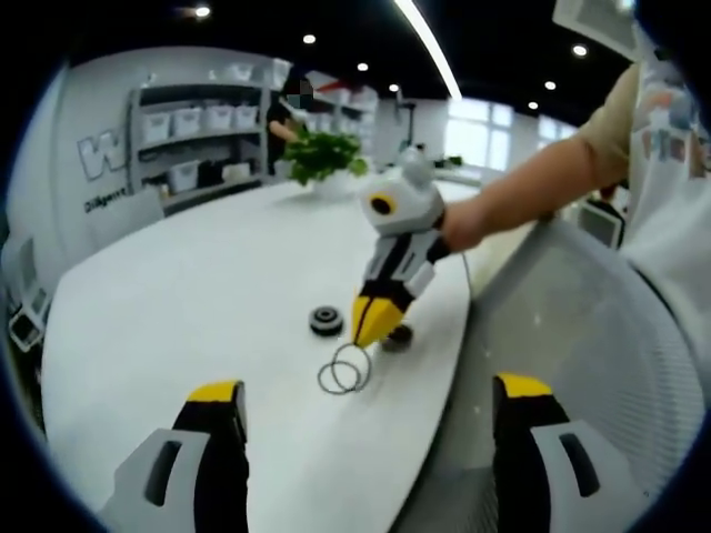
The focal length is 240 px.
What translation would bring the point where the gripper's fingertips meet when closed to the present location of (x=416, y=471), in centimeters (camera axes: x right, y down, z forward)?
(4.0, 11.0, 2.8)

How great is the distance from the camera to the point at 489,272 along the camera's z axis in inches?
17.58

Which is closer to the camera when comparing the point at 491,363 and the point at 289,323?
the point at 491,363

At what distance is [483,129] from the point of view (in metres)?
3.724

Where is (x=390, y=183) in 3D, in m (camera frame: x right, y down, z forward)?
(0.025, -0.083, 0.208)

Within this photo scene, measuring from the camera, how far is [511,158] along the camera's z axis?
3.700 meters

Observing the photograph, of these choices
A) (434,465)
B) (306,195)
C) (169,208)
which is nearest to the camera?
(434,465)

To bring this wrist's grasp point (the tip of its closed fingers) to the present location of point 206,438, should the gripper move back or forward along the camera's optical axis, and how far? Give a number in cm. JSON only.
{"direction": "back", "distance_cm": 6.3}

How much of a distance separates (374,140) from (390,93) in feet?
3.959

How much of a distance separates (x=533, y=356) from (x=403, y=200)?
20.3cm

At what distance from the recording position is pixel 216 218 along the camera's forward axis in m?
0.736

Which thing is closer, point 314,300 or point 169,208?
point 314,300

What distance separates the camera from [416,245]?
22.6 centimetres

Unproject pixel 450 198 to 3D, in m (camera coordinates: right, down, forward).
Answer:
(0.444, -0.383, 1.117)

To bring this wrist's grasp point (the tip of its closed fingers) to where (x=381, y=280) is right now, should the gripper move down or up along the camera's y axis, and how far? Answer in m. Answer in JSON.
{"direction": "up", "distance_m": 0.051}

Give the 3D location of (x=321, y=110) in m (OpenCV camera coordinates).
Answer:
(-0.609, -2.332, 2.782)

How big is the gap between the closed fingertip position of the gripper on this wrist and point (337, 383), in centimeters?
12.8

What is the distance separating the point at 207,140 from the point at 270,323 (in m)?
2.651

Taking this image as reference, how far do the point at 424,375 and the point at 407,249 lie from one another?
0.462 feet

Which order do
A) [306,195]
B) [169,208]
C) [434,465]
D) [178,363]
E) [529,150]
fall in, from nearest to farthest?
[434,465], [178,363], [306,195], [169,208], [529,150]

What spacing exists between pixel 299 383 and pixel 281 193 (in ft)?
3.390

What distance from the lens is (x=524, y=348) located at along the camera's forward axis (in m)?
0.204

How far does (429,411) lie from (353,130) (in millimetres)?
4198

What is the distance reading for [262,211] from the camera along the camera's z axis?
0.781 metres

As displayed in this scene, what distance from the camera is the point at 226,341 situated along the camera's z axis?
26.0 centimetres

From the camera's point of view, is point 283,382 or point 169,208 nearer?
point 283,382

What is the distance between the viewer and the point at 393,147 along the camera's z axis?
15.018 ft
